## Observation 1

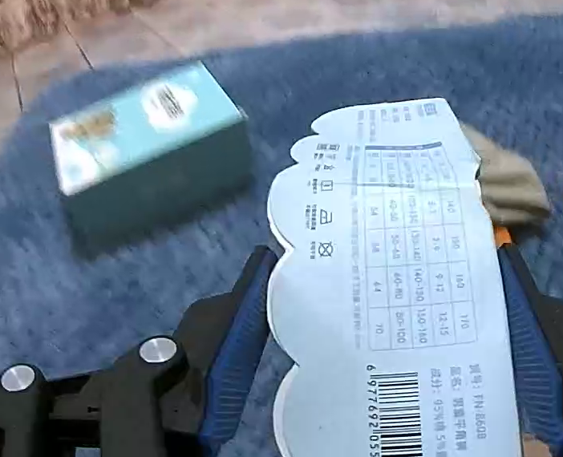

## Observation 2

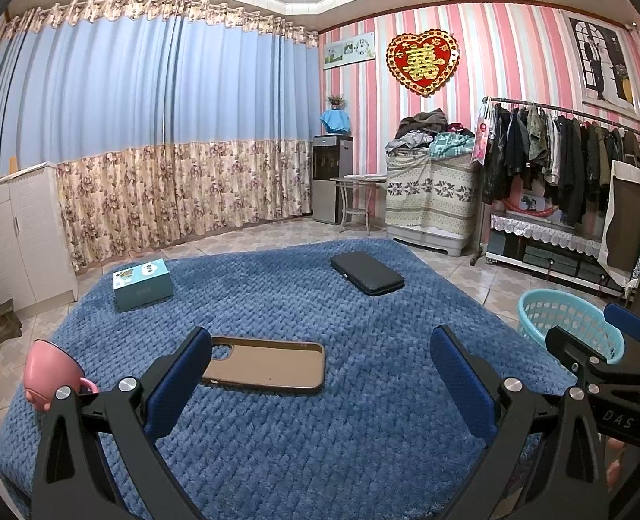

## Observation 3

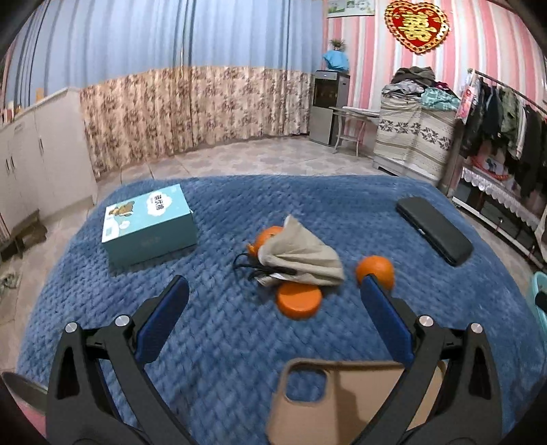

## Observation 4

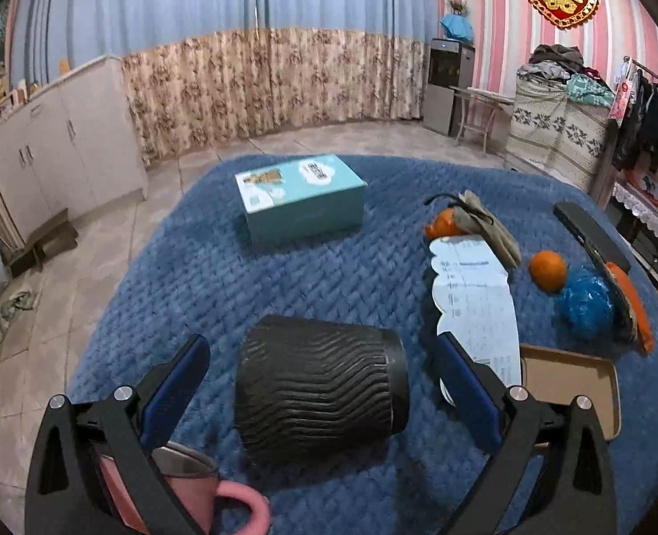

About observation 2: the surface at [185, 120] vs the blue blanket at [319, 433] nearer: The blue blanket at [319, 433].
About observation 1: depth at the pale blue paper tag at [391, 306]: 11 centimetres.
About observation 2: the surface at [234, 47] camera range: 205 centimetres.
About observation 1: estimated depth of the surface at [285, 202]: 13 centimetres.
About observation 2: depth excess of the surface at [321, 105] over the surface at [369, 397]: 284 centimetres.
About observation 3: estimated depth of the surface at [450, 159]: 147 centimetres.
